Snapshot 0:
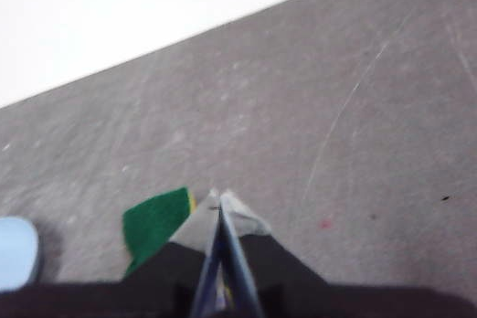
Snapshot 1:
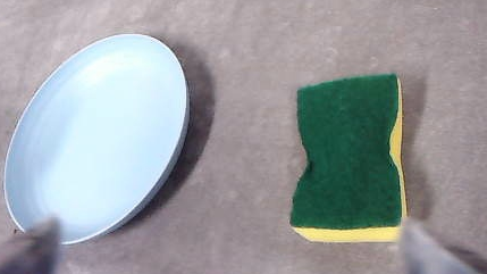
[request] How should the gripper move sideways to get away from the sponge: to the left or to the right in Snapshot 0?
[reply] right
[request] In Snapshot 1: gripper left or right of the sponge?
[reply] left
